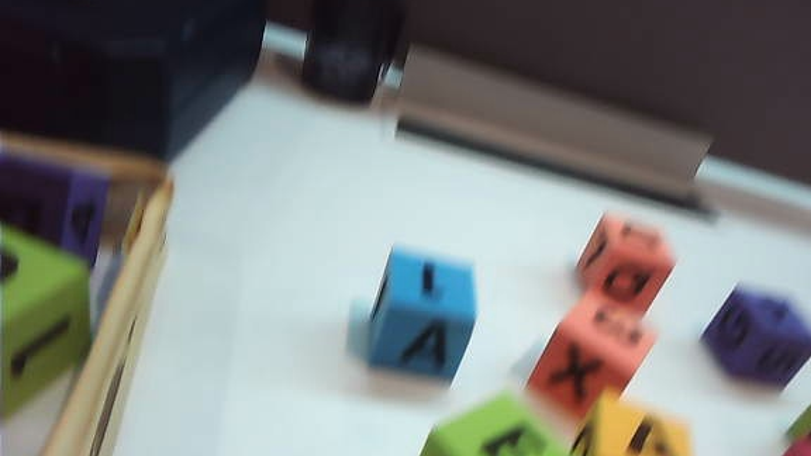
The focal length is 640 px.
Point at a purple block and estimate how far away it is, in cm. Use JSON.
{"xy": [758, 335], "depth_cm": 45.4}
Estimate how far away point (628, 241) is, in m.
0.480
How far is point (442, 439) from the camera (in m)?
0.269
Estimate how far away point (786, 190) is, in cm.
90.3
